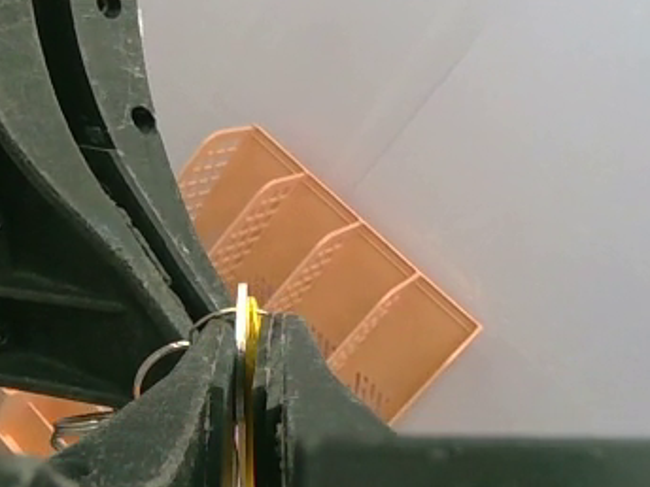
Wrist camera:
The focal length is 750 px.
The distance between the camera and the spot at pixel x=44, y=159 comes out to 163 mm.
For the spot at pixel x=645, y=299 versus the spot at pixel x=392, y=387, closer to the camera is the spot at pixel x=645, y=299.
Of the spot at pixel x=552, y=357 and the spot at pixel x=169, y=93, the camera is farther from the spot at pixel x=169, y=93.
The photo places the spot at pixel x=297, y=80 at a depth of 817 mm.
